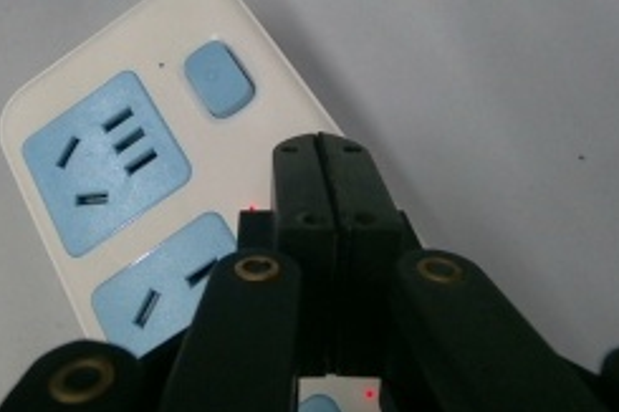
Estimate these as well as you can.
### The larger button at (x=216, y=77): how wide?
around 1.1 cm

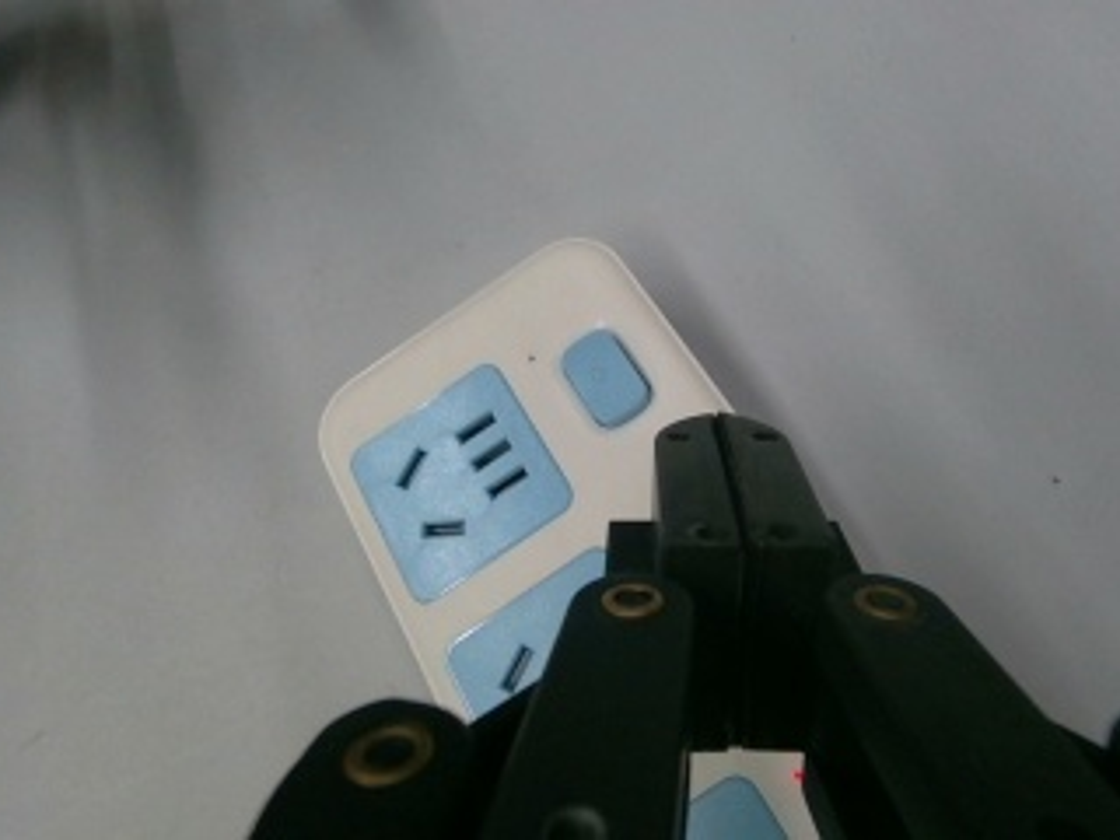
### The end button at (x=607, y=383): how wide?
around 1.2 cm

